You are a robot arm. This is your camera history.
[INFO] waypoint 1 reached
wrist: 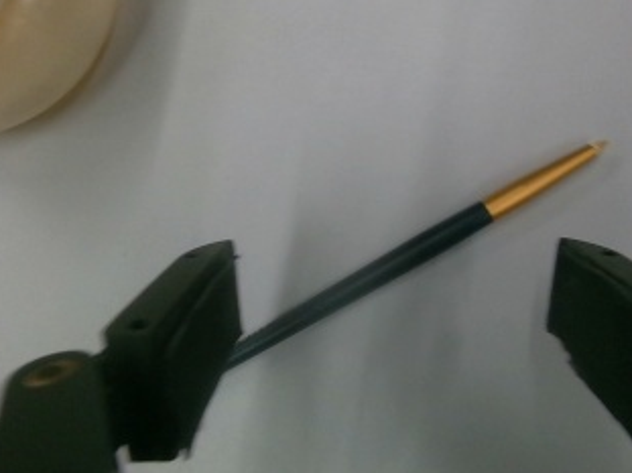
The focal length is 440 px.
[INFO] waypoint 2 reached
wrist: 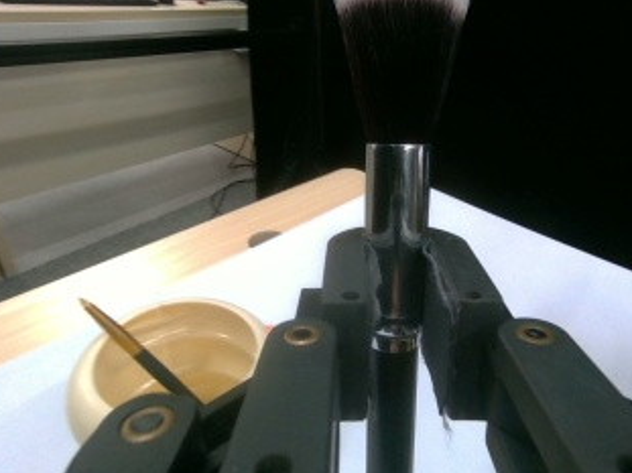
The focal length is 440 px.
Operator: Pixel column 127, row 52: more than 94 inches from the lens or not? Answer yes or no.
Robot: No
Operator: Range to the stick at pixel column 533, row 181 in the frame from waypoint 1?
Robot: About 4.9 inches
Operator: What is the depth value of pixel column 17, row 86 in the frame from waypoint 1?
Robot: About 5.1 inches
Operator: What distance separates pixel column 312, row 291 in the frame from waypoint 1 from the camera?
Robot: About 5.3 inches
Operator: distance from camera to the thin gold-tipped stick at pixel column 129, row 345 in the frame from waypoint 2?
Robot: About 9.1 inches
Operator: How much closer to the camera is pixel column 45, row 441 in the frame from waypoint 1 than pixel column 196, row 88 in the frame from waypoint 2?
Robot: 62.3 inches
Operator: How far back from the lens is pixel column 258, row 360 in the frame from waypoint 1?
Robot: About 5.4 inches
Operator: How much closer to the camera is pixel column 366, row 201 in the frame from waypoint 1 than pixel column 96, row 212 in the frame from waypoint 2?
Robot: 60.5 inches
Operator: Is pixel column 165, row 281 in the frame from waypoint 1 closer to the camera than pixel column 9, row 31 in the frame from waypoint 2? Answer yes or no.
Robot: Yes
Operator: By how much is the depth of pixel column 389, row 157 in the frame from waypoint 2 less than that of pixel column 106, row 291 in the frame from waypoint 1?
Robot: 2.2 inches
